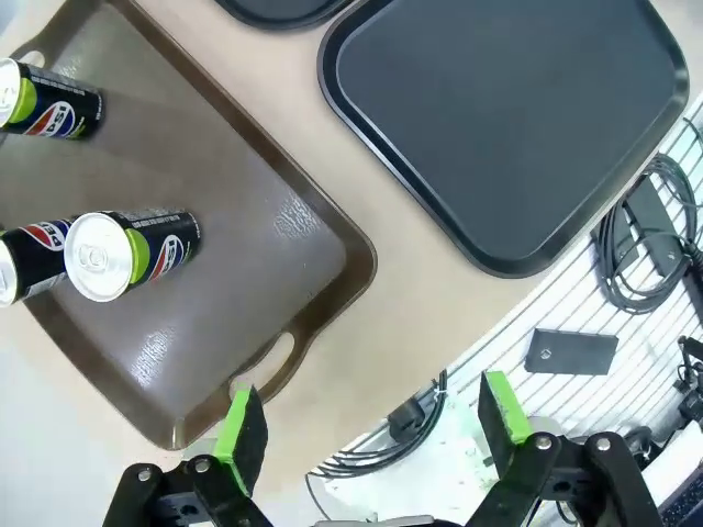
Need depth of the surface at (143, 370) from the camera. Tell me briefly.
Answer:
From where the picture was taken, the surface at (143, 370) is about 13.3 in away.
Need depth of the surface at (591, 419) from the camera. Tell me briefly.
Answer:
From where the picture was taken, the surface at (591, 419) is about 21.1 in away.
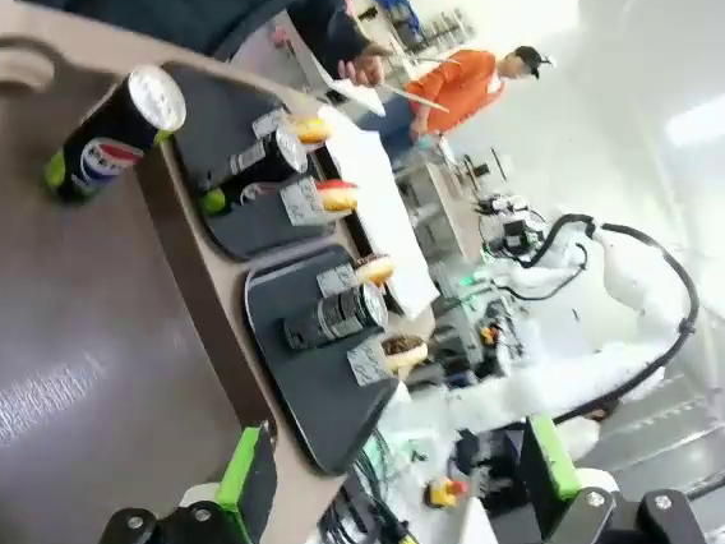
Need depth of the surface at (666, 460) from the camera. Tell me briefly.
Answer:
From where the picture was taken, the surface at (666, 460) is about 115.7 in away.
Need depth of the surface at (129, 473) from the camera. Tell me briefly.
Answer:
From where the picture was taken, the surface at (129, 473) is about 10.8 in away.
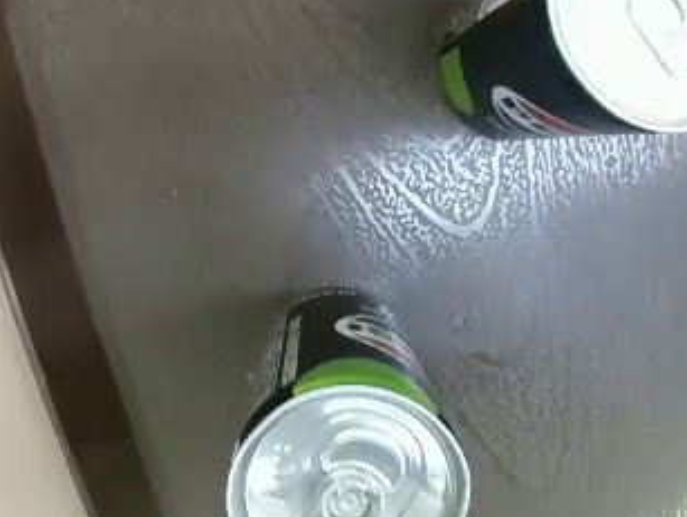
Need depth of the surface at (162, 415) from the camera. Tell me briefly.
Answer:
From where the picture was taken, the surface at (162, 415) is about 11.0 in away.
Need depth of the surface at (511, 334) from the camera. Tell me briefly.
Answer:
From where the picture was taken, the surface at (511, 334) is about 11.2 in away.
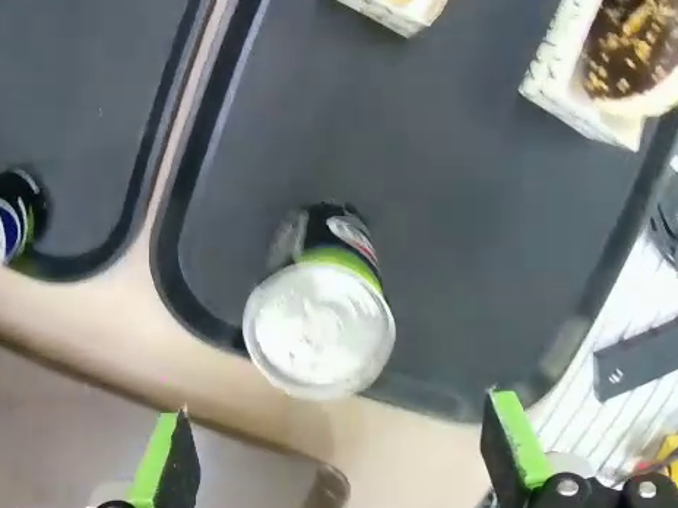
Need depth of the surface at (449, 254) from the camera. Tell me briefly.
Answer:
From where the picture was taken, the surface at (449, 254) is about 11.7 in away.
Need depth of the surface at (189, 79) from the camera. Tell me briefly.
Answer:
From where the picture was taken, the surface at (189, 79) is about 10.2 in away.
